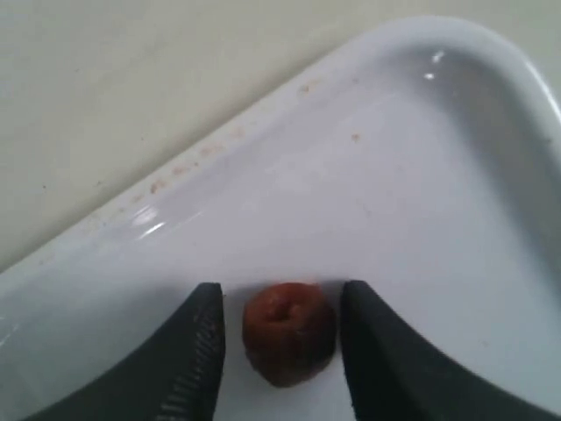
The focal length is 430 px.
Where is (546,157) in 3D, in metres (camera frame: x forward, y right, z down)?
(0.104, 0.064, -0.009)

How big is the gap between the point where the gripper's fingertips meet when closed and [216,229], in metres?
0.031

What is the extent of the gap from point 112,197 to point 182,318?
52mm

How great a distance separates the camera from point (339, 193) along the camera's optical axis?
4.60 inches

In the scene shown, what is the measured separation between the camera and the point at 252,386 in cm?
13.3

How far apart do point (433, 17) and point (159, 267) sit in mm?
100

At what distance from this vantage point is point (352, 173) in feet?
0.378

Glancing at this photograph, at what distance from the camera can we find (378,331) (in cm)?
8.9

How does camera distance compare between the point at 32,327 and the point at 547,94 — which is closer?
the point at 547,94

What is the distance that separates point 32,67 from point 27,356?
0.095 m

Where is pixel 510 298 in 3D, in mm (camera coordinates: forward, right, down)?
(115, 61, 28)

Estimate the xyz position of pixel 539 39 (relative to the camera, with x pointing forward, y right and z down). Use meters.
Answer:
(0.102, 0.061, -0.036)

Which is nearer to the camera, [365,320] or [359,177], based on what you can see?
[365,320]

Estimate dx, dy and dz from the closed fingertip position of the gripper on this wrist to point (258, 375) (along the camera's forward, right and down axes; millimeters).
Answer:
(12, -8, 22)

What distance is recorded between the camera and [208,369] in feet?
0.322

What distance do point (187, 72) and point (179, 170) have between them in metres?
0.027

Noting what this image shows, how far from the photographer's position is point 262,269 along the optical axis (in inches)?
4.93

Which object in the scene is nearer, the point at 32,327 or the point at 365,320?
the point at 365,320

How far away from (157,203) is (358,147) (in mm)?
59

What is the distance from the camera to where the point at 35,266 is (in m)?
0.137

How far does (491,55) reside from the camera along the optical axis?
3.96 inches

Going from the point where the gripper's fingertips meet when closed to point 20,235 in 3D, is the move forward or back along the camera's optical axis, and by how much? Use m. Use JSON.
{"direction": "forward", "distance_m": 0.019}

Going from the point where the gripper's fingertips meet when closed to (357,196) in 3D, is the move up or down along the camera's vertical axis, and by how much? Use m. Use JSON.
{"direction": "up", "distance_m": 0.033}

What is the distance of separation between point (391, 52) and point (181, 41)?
0.181 feet

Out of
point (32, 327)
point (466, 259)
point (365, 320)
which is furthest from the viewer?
point (32, 327)

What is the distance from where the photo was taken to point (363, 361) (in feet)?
0.315

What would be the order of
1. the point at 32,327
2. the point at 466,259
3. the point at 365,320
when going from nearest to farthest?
the point at 365,320 → the point at 466,259 → the point at 32,327
